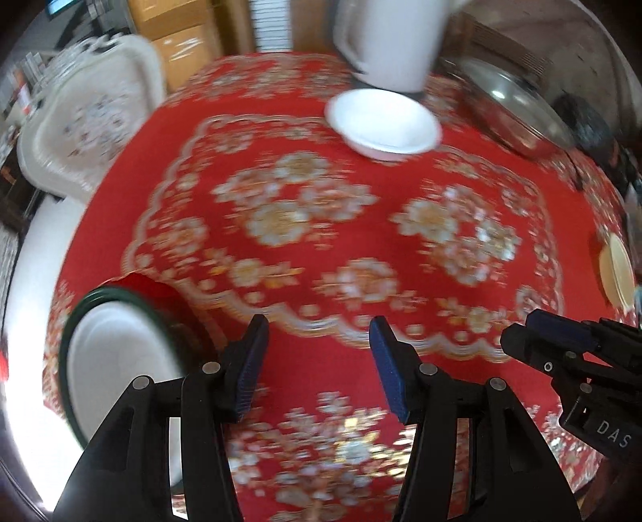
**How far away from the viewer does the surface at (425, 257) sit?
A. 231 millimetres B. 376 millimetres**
A.

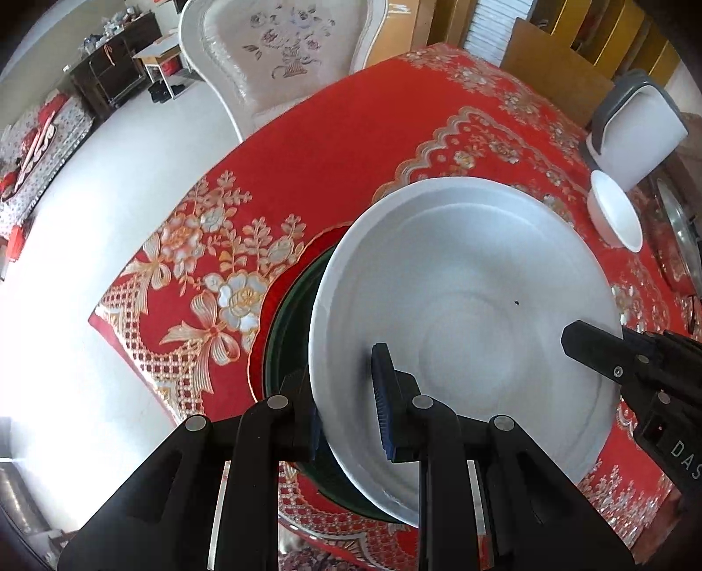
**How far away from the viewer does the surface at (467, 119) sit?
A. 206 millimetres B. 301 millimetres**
B.

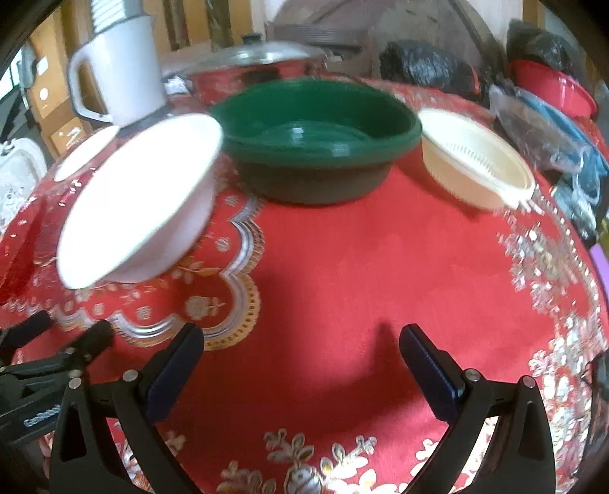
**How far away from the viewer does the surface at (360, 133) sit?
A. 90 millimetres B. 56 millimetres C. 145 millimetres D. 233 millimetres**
D.

